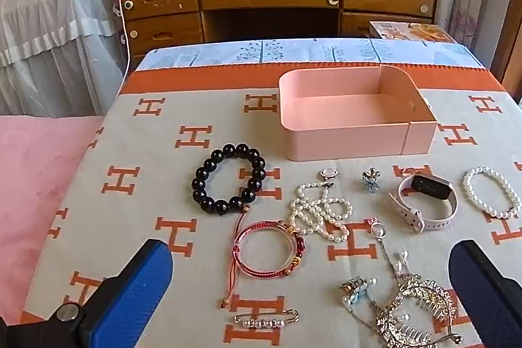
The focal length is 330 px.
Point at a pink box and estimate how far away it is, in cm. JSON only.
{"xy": [336, 111], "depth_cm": 44.5}
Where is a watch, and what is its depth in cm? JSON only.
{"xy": [426, 184], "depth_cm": 33.3}
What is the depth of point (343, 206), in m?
0.331
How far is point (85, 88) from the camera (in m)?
1.152
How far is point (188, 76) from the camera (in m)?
0.522
